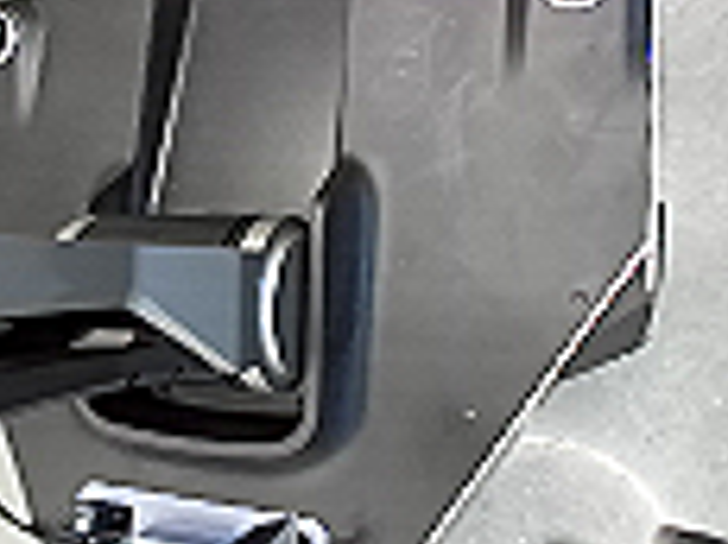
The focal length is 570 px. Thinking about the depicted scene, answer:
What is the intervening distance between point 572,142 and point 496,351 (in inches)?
6.11

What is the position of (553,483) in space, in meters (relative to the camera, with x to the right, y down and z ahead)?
(0.227, 0.254, 0.669)

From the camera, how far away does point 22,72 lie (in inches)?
22.34

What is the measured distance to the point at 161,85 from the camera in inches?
21.16

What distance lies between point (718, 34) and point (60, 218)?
0.70m

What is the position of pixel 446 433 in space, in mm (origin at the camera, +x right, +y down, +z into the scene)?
(57, 111, 389)

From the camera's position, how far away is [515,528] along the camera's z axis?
2.190 ft

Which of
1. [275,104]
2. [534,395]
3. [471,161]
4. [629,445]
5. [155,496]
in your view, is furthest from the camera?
[629,445]

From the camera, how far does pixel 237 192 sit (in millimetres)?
506

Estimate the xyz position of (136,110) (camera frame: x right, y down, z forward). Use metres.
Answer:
(-0.200, -0.143, 0.520)

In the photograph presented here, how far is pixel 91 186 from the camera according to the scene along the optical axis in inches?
20.59

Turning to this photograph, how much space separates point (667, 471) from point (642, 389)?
0.10 m

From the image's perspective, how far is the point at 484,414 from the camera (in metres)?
0.38

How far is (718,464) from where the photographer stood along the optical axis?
2.015 feet

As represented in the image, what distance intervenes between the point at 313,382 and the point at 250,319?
0.07m

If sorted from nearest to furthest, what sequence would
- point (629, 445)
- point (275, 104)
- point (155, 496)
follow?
1. point (155, 496)
2. point (275, 104)
3. point (629, 445)

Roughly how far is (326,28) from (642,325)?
0.36m

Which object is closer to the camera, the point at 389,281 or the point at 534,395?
the point at 534,395

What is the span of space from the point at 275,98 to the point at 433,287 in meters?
0.23

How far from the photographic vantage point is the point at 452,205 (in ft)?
1.35

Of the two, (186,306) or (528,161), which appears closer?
(186,306)

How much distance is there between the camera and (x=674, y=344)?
2.055ft

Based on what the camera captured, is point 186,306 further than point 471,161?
No
